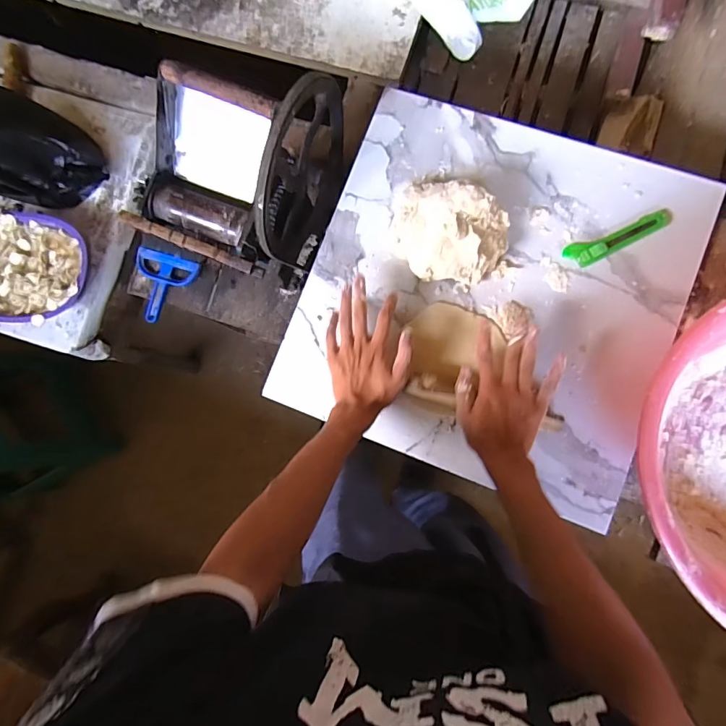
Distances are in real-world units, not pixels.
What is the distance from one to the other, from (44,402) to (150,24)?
3.752 feet

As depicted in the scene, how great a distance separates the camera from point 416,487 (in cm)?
128.5

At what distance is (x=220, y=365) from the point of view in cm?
148.3

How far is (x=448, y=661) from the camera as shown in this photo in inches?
14.50

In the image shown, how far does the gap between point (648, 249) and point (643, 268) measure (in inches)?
1.02

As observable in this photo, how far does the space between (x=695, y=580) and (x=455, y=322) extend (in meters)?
0.386

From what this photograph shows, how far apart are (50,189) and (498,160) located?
86.0 centimetres

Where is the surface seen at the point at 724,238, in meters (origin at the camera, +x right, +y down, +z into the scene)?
(0.495, -0.170, 0.599)

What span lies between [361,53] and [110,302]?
76.0 cm

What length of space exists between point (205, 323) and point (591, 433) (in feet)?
4.041

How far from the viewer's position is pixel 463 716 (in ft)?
0.891

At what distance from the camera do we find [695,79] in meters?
0.848

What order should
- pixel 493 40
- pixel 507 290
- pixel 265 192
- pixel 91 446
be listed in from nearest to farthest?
pixel 265 192 → pixel 507 290 → pixel 493 40 → pixel 91 446

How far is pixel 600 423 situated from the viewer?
0.581m

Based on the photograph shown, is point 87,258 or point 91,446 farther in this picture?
point 91,446

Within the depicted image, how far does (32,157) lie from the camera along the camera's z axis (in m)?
0.847

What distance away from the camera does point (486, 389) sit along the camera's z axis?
54.2cm

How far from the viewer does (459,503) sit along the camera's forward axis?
3.148ft

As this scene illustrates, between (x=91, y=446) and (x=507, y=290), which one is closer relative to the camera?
(x=507, y=290)

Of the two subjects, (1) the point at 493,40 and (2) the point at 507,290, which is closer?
(2) the point at 507,290

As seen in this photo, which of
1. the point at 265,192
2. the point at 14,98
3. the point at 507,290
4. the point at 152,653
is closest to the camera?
the point at 152,653

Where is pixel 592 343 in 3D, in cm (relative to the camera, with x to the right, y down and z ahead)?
(31.2, -2.7, 59.5)

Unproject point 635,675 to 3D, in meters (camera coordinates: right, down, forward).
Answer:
(0.210, 0.241, 0.338)
